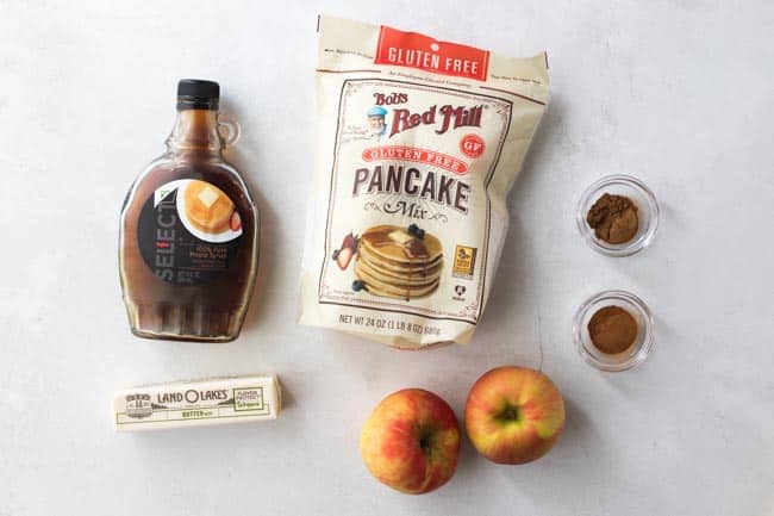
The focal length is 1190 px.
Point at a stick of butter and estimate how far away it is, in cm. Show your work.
Position in the image: (198, 403)
Edge pixels: (113, 411), (280, 395)
Apparent span = √((280 − 113)² + (411 − 395)²) = 168 px
Physical span ≈ 12.1 cm
Distance = focal length × physical span ÷ apparent span = 1190 × 12.1 ÷ 168 = 85.7 cm
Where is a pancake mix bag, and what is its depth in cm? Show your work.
Position in the image: (412, 181)
Edge pixels: (386, 341), (434, 38)
Apparent span = √((434 − 386)² + (341 − 38)²) = 307 px
Physical span ≈ 21.8 cm
Distance = focal length × physical span ÷ apparent span = 1190 × 21.8 ÷ 307 = 84.5 cm
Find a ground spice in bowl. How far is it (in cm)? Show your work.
Position in the image: (613, 218)
Edge pixels: (593, 205), (636, 234)
Apparent span = √((636 − 593)² + (234 − 205)²) = 52 px
Physical span ≈ 3.8 cm
Distance = focal length × physical span ÷ apparent span = 1190 × 3.8 ÷ 52 = 87.0 cm
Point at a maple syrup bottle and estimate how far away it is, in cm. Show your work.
Position in the image: (191, 231)
Edge pixels: (181, 339), (200, 81)
Apparent span = √((200 − 181)² + (339 − 81)²) = 259 px
Physical span ≈ 18.4 cm
Distance = focal length × physical span ÷ apparent span = 1190 × 18.4 ÷ 259 = 84.5 cm
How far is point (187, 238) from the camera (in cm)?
84.0
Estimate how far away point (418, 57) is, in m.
0.85
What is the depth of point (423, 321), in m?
0.85
